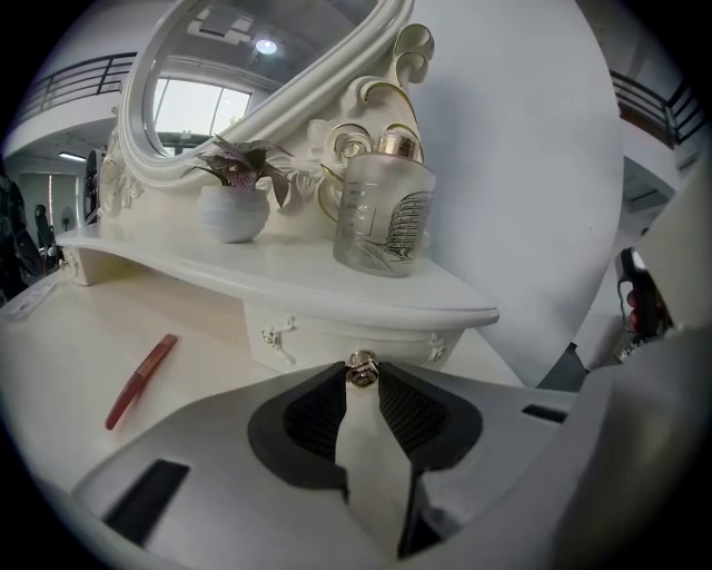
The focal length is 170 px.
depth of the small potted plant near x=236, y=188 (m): 0.092
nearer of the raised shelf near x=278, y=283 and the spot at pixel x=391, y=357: raised shelf near x=278, y=283
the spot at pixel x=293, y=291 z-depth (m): 0.076
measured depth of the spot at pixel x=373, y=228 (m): 0.099
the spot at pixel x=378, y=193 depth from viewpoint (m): 0.090
